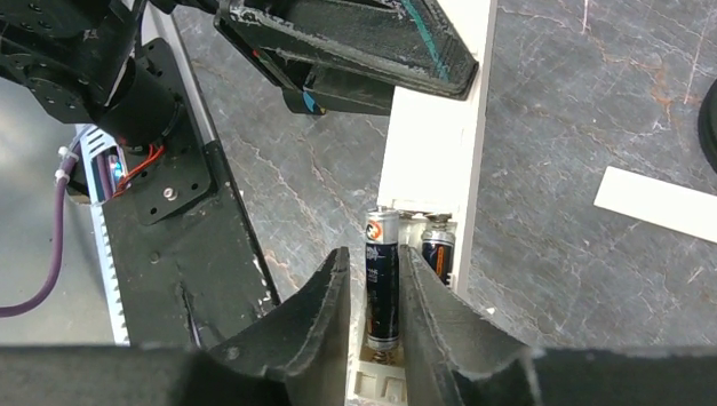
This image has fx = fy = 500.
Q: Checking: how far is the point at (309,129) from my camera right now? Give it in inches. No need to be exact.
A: Close to 16 in.
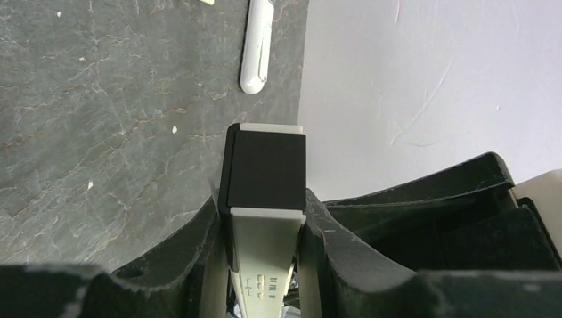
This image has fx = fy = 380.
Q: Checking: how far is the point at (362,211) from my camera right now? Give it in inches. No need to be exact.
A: Close to 8 in.
